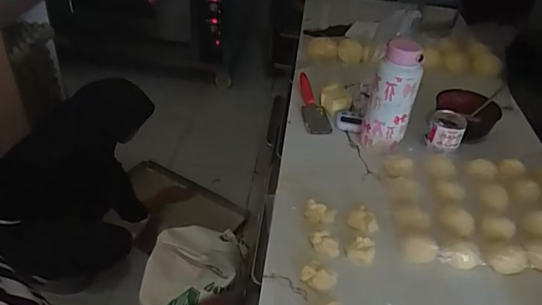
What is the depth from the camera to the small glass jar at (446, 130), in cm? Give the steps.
Edges: (452, 110), (439, 149)
True span across the view ~ 8.9 cm
Span in pixels = sqrt((452 - 439)**2 + (149 - 110)**2) = 41 px
Focal length ~ 450 px
Distance from the camera = focal length * true span / span in pixels = 450 * 8.9 / 41 = 97.7 cm
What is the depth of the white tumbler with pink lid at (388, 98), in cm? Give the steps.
Edges: (407, 38), (374, 145)
True span across the view ~ 22.5 cm
Span in pixels = sqrt((407 - 374)**2 + (145 - 38)**2) = 112 px
Distance from the camera = focal length * true span / span in pixels = 450 * 22.5 / 112 = 90.4 cm
